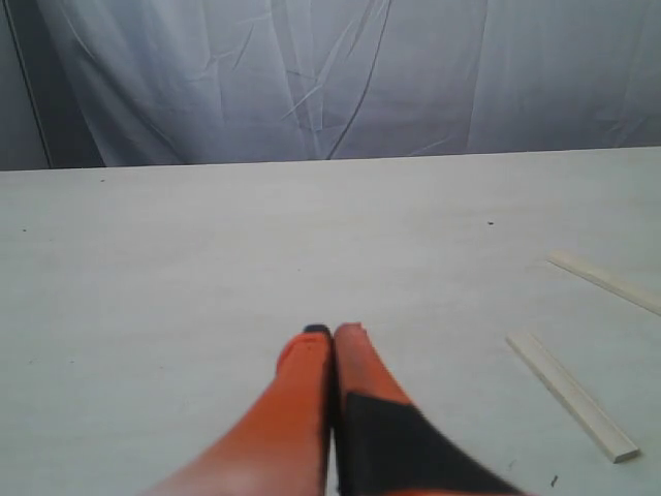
Operator: Determine the distance from the spot at <108, 182> to the spot at <158, 159>.
a. 317 millimetres
b. 150 millimetres
Robot: a
Operator: Range to the spot at <145, 44>?
a. 3630 millimetres
b. 353 millimetres
c. 1670 millimetres
d. 768 millimetres
Robot: d
Operator: What distance separates the spot at <540, 143> from the spot at <145, 44>?
a. 390 millimetres
b. 661 millimetres
Robot: b
Operator: Is the spot at <470, 442> farther from the camera than the spot at <540, 143>, or is it the other way around?
a. the spot at <470, 442>
b. the spot at <540, 143>
Robot: b
